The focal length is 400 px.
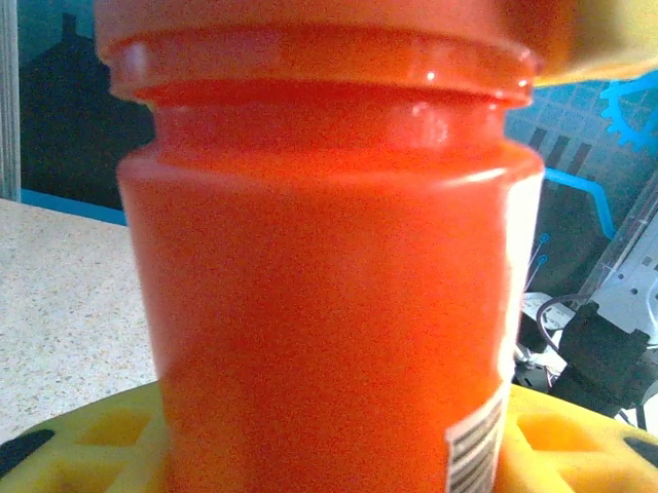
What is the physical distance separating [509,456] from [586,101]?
721 mm

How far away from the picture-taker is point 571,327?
0.415m

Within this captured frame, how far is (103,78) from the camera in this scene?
0.558m

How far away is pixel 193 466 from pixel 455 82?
0.204ft

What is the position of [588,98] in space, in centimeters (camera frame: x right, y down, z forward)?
(40.5, -23.1, 61.7)

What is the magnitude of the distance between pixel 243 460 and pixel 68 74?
26.20 inches

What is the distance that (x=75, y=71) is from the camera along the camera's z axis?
55.1cm

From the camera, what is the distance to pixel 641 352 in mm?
359

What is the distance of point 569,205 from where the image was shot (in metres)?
0.690

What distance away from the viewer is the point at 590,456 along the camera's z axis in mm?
58

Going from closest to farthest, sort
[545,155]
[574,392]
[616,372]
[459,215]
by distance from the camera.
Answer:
[459,215] < [616,372] < [574,392] < [545,155]

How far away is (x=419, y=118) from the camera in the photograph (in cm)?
4.6

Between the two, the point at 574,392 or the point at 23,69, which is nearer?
the point at 574,392

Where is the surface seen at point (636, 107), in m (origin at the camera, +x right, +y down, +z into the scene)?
(0.489, -0.220, 0.628)

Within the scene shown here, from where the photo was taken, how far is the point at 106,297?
0.433 meters

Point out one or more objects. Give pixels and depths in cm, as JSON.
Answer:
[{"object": "bottle", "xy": [329, 288], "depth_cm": 4.6}]

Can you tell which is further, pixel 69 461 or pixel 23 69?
pixel 23 69

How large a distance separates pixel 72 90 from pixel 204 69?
655mm
